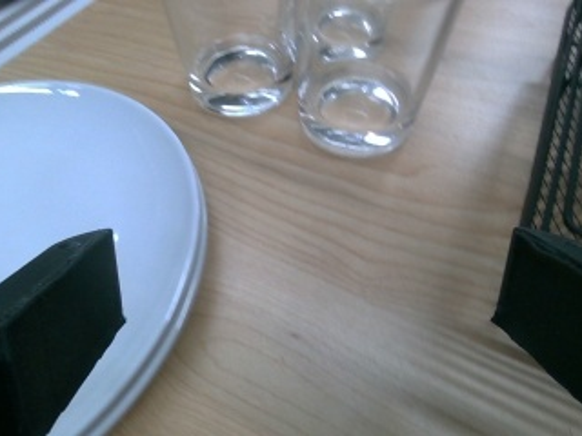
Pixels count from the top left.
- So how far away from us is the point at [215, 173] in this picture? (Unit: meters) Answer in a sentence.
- Its depth is about 0.204 metres.
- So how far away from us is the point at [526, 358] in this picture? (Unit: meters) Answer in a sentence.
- Its depth is about 0.151 metres.
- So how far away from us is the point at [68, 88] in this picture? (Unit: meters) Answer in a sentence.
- Its depth is about 0.206 metres.
